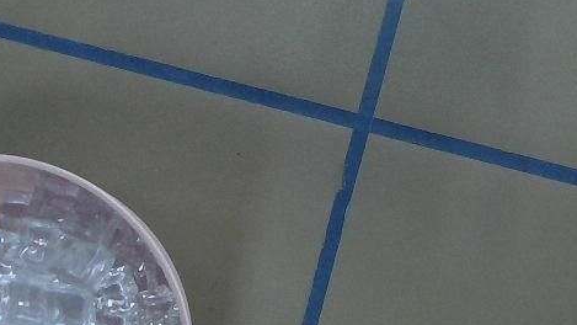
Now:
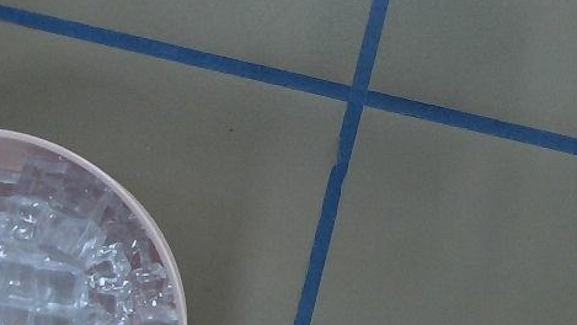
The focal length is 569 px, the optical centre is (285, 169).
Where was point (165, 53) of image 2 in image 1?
[174, 77]
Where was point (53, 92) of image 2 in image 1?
[63, 113]
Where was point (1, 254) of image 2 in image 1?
[11, 274]
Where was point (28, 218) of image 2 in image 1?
[39, 240]
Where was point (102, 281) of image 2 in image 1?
[110, 303]
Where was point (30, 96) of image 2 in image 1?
[40, 116]
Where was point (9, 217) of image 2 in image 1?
[19, 238]
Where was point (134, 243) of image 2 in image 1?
[142, 266]
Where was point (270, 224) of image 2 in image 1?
[274, 247]
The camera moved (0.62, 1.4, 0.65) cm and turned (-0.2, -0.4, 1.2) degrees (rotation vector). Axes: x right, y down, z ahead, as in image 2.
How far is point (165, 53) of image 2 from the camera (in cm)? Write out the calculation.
Match in image 1: (174, 77)
Lens distortion: small
With the camera's turn undone = (174, 77) rotated by (0.2, 0.4, -1.2) degrees = (176, 77)
Parallax in y = 77 − 53 = 24 px
Pixels from centre = 77 − 169 = -92 px
Depth = (focal length × move down − pixels from centre × move ahead) / parallax = (569 × 1.4 − (-92) × 0.65) / 24 = (796.6 − (-59.8)) / 24 = 856.4 / 24 = 35.7 cm
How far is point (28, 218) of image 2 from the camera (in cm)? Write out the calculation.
Match in image 1: (39, 240)
Lens distortion: small
With the camera's turn undone = (39, 240) rotated by (0.2, 0.4, -1.2) degrees = (45, 243)
Parallax in y = 243 − 218 = 25 px
Pixels from centre = 243 − 169 = 74 px
Depth = (focal length × move down − pixels from centre × move ahead) / parallax = (569 × 1.4 − 74 × 0.65) / 25 = (796.6 − 48.1) / 25 = 748.5 / 25 = 29.9 cm
